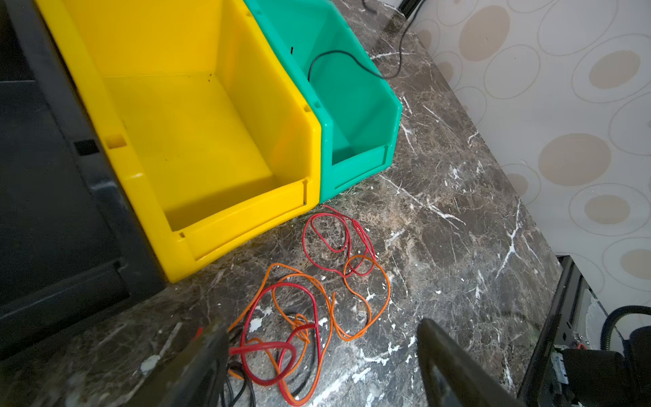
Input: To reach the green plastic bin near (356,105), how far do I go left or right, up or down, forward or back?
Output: 4.4 cm right, 6.4 cm up and 23.1 cm forward to reach the green plastic bin near (356,105).
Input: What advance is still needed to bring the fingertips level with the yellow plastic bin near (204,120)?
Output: It's 16.0 cm.
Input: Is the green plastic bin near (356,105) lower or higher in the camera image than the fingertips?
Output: The green plastic bin near (356,105) is higher in the camera image.
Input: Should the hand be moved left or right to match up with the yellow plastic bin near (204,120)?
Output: Left for the yellow plastic bin near (204,120).
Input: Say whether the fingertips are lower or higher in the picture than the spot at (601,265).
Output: The fingertips are lower in the picture.
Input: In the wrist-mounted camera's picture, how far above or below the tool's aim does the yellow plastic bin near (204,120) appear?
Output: 5.7 cm up in the tool frame.
